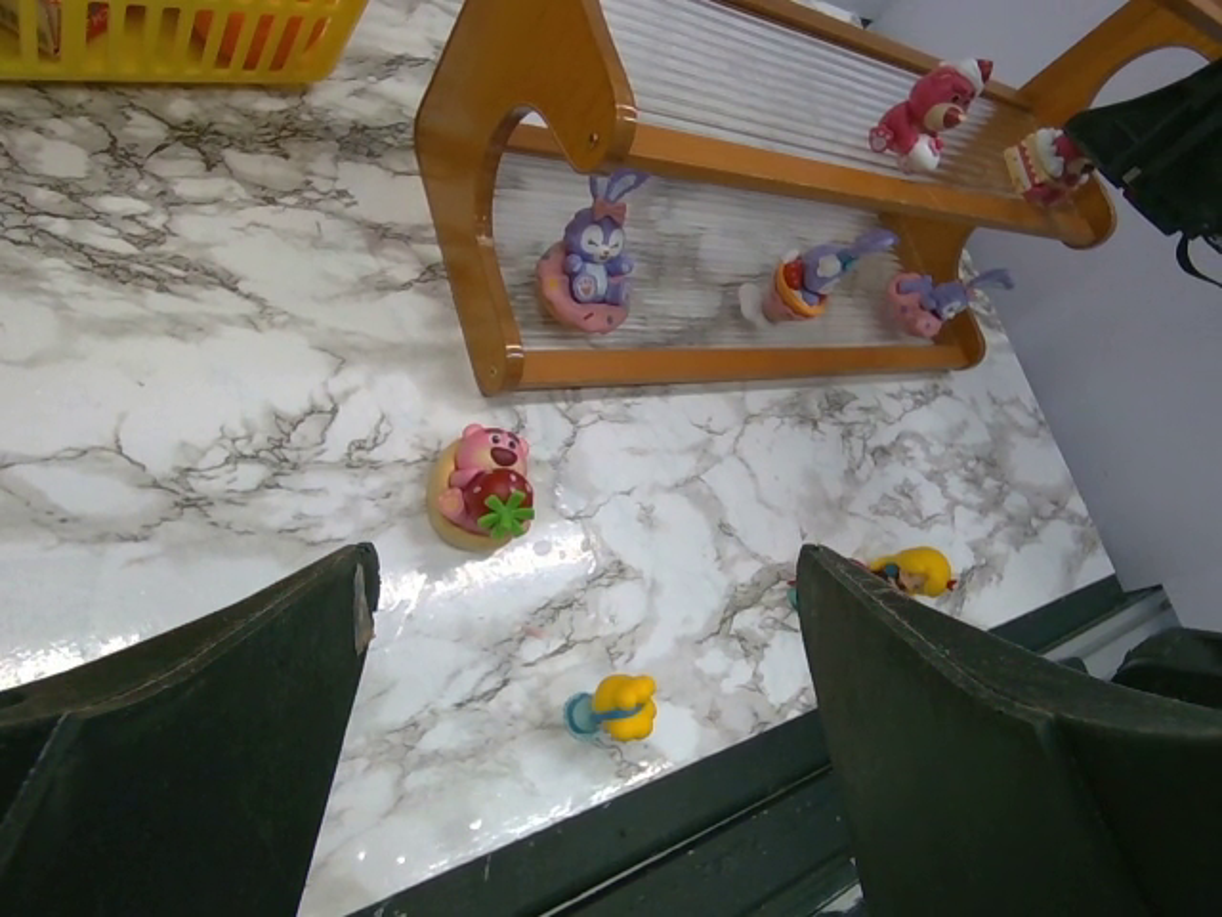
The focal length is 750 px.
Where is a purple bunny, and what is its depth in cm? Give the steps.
Location: (596, 258)
Edges: (566, 230), (623, 239)
Size in pixels = √((623 − 566)² + (239 − 230)²) = 58 px
Real size ≈ 3.4 cm
Depth = focal length × real size ÷ size in pixels = 750 × 3.4 ÷ 58 = 44.0 cm
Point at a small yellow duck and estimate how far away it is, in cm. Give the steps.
Location: (621, 707)
Edges: (611, 675), (611, 736)
Size in pixels = 736 − 675 = 61 px
Real size ≈ 2.8 cm
Depth = focal length × real size ÷ size in pixels = 750 × 2.8 ÷ 61 = 34.4 cm
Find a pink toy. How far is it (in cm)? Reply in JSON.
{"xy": [936, 106], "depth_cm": 41.8}
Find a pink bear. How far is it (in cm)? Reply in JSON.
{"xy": [485, 447], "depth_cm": 37.2}
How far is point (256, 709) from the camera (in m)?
0.101
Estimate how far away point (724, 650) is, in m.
0.449
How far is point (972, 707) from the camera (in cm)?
7.6
